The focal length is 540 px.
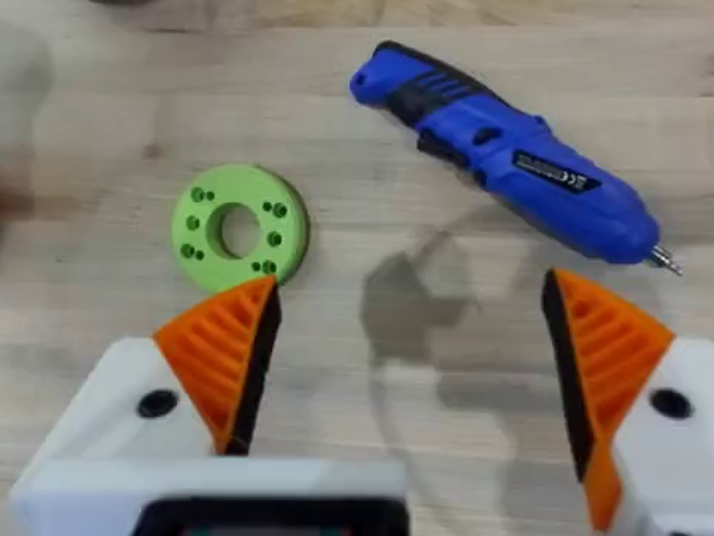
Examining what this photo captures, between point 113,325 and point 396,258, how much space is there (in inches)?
8.37

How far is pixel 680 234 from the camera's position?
0.329 meters

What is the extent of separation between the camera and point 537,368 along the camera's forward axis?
0.349m

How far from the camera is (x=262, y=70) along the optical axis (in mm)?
381

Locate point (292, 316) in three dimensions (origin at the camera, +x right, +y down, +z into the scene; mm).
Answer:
(-44, 33, 382)

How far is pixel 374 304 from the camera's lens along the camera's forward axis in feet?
1.215

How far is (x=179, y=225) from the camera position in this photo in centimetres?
37.6

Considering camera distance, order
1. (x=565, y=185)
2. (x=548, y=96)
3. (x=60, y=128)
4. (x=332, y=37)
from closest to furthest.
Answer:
(x=565, y=185) < (x=548, y=96) < (x=332, y=37) < (x=60, y=128)

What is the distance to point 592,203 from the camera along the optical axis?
303 millimetres

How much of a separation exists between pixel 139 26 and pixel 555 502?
0.437 meters

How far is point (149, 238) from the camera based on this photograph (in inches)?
15.83

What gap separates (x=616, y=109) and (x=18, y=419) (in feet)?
1.571

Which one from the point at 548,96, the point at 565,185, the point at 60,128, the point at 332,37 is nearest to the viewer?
the point at 565,185

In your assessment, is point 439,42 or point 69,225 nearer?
point 439,42

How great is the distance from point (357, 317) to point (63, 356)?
0.223 m

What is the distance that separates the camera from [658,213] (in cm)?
33.1

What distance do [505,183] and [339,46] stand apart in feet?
0.498

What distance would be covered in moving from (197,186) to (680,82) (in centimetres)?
32.0

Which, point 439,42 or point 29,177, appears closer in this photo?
point 439,42

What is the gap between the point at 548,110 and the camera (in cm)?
34.3

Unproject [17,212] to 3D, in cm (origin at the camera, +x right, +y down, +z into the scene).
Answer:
(-25.1, -4.2, 42.3)

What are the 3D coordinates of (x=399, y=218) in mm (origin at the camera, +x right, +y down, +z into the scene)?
(29, -34, 365)

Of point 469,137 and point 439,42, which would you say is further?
point 439,42
